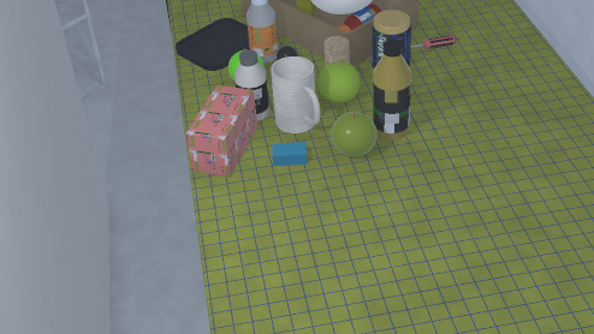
depth at the box near x=223, y=130 ... 4.2ft
depth of the block near x=289, y=154 ... 4.3ft
foreground pick, the point at x=203, y=41 vs the point at x=498, y=168 ... the point at x=498, y=168
distance between the block near x=289, y=154 and the bottle near x=262, y=28 ... 1.0ft
